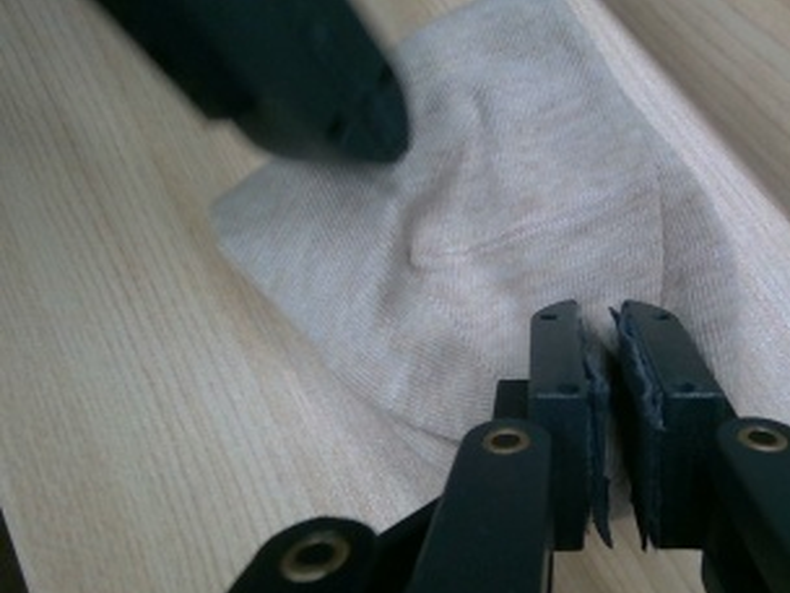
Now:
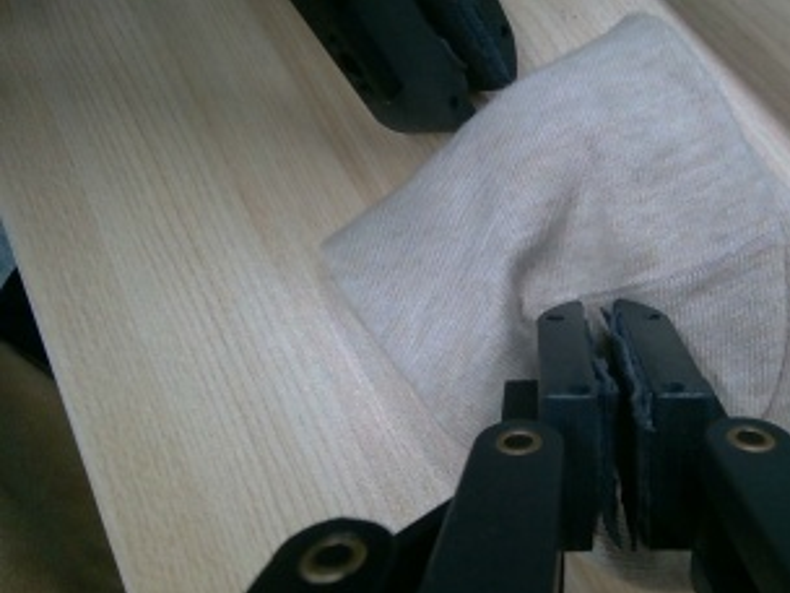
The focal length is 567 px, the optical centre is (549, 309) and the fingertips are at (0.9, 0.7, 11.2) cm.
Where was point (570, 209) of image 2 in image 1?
[460, 163]
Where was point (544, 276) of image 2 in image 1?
[435, 228]
